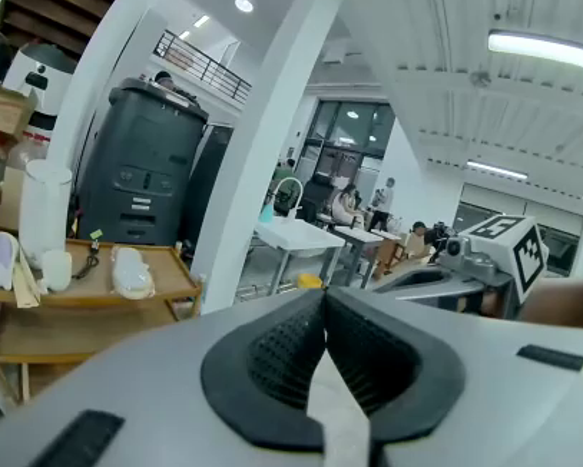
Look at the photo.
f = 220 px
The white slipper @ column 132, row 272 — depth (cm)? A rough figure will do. Roughly 60 centimetres.
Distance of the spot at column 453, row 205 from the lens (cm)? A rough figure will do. 415 centimetres from the camera.
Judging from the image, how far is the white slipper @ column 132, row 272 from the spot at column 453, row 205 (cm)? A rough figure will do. Estimated: 555 centimetres.
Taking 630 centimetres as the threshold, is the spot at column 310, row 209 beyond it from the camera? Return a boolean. false
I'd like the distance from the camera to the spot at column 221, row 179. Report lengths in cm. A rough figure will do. Close to 123 centimetres.
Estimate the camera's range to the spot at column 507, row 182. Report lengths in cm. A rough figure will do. The camera is 346 centimetres from the spot at column 507, row 182.
